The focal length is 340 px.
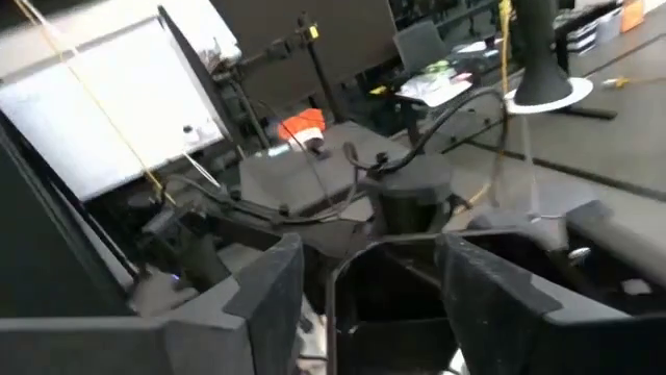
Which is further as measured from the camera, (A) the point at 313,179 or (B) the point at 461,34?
(B) the point at 461,34

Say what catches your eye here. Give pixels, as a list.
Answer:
- black bin [401,286]

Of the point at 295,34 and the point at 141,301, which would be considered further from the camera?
the point at 141,301

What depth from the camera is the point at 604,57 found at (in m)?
3.557

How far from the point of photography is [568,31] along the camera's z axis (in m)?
2.184

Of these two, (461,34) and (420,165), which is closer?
(420,165)

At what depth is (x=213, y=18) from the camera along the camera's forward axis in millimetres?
2659

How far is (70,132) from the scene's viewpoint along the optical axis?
224.5 centimetres

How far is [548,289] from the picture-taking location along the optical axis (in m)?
0.067

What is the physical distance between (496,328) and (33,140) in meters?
2.998

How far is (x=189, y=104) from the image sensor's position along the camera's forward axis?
233.1cm

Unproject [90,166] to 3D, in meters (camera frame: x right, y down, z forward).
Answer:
(-1.746, -0.158, 2.343)

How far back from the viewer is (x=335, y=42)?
3090 millimetres

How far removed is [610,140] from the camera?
2.315m

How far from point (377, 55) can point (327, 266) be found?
3225mm

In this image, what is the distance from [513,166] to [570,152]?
1.255ft

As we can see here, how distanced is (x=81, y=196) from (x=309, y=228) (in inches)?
107.56

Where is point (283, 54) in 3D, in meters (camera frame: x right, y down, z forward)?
(-0.169, -0.411, 1.031)
